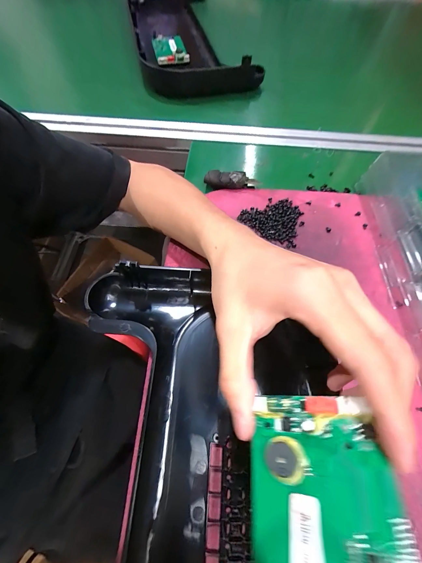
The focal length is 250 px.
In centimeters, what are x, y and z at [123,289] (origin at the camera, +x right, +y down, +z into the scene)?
(-8.4, 0.8, 24.1)

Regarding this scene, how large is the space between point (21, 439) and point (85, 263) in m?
0.73

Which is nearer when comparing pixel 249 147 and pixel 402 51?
pixel 249 147

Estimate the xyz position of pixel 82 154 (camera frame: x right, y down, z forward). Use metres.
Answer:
(-0.137, -0.134, 0.265)

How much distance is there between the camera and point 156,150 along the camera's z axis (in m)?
0.41

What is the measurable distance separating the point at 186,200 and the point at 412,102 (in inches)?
44.05

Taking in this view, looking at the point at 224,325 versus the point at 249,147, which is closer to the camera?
the point at 224,325

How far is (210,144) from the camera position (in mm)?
380

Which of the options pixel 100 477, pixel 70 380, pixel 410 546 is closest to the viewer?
pixel 410 546

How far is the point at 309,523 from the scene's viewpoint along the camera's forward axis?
0.349 ft

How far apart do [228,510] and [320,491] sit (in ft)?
0.34

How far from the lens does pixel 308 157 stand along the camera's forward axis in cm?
35.4

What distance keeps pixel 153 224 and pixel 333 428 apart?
236 millimetres

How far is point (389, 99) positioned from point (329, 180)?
2.755 ft

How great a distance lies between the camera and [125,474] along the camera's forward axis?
1.111 ft

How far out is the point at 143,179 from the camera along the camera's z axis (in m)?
0.28

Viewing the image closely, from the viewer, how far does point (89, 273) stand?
37.88 inches

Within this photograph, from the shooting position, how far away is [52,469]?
324 mm

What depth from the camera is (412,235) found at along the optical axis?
0.25 m

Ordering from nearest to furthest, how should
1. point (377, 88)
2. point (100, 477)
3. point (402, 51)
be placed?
point (100, 477) < point (402, 51) < point (377, 88)

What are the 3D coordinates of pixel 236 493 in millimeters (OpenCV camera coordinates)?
(19, 154, 181)

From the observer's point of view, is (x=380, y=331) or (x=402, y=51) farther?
(x=402, y=51)

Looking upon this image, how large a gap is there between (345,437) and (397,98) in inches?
46.21
